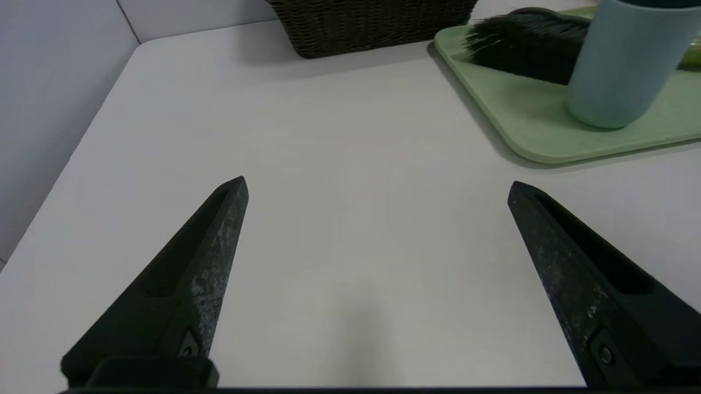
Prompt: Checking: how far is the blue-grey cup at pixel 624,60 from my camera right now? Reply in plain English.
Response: The range from the camera to the blue-grey cup at pixel 624,60 is 26.5 cm.

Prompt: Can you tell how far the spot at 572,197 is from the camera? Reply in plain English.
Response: The distance from the camera to the spot at 572,197 is 26.7 cm.

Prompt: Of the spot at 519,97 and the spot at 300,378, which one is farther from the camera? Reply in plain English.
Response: Of the spot at 300,378 and the spot at 519,97, the more remote from the camera is the spot at 519,97.

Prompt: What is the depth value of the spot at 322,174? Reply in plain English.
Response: The picture puts the spot at 322,174 at a depth of 31.2 cm.

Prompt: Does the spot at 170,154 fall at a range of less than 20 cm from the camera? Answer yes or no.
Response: No

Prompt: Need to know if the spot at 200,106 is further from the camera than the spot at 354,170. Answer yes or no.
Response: Yes

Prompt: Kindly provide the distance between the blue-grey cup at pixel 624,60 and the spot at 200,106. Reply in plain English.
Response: A string stretched from the blue-grey cup at pixel 624,60 to the spot at 200,106 would measure 41.0 cm.

